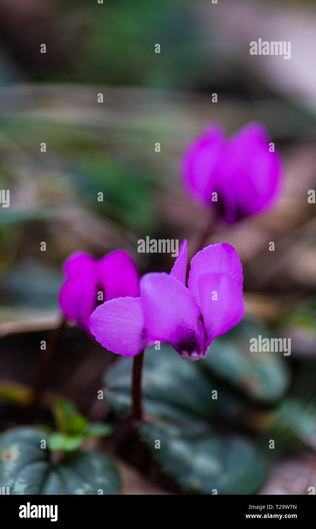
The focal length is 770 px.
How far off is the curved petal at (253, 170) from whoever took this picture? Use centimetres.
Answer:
15.0cm
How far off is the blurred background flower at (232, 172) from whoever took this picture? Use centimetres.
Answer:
15.0cm
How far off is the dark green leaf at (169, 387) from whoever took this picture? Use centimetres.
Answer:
13.9cm
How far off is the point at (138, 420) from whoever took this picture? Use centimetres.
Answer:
12.4cm
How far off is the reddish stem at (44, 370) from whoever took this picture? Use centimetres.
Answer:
13.9cm
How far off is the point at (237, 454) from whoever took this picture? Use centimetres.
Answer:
13.4cm
